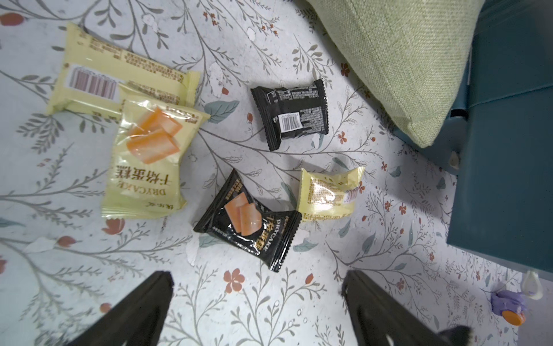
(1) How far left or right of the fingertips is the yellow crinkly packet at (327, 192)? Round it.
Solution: Right 6 cm.
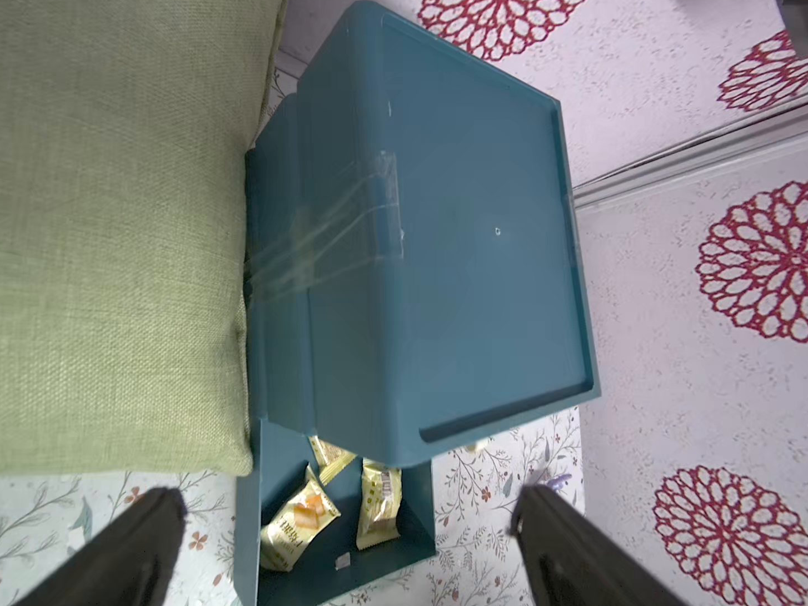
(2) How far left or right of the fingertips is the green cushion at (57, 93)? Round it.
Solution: Left 15 cm.
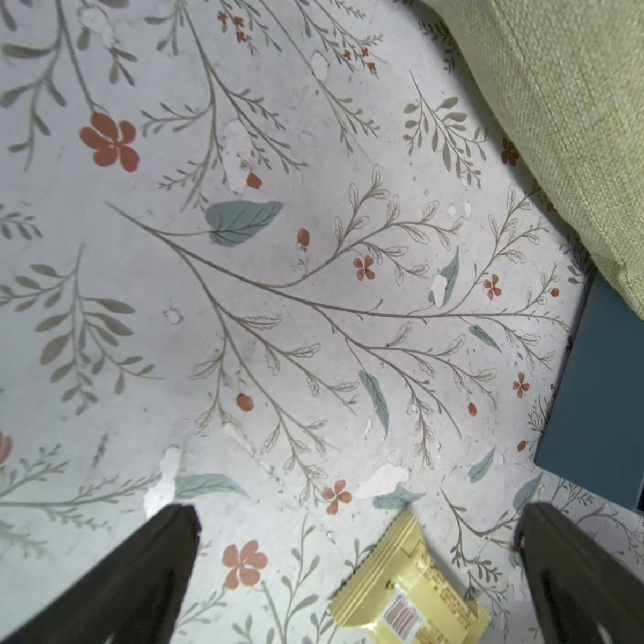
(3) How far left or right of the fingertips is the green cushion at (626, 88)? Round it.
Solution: Right 9 cm.
